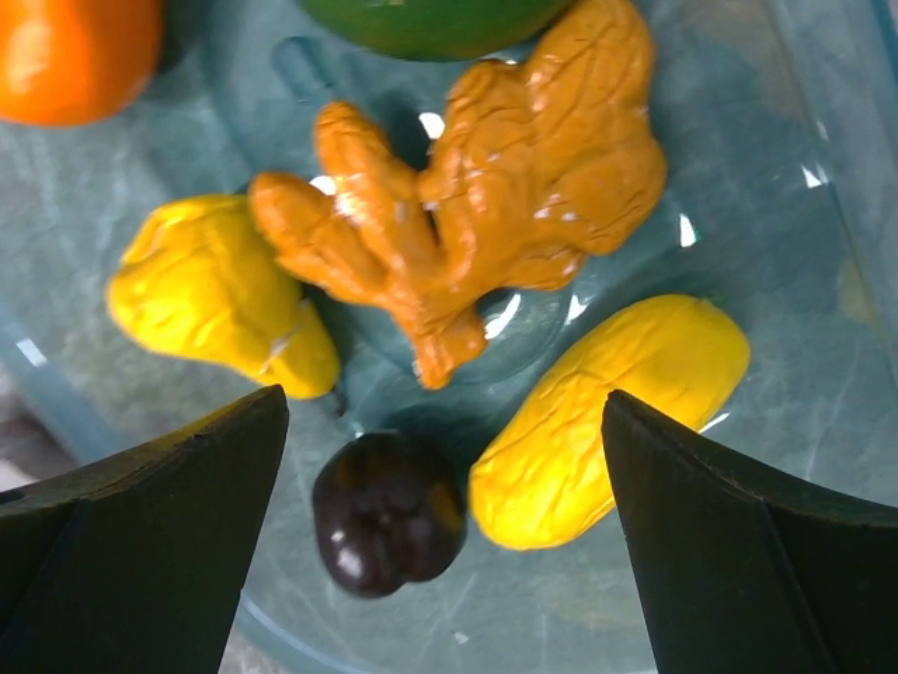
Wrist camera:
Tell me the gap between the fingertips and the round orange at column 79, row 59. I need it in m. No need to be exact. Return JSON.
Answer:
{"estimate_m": 0.15}
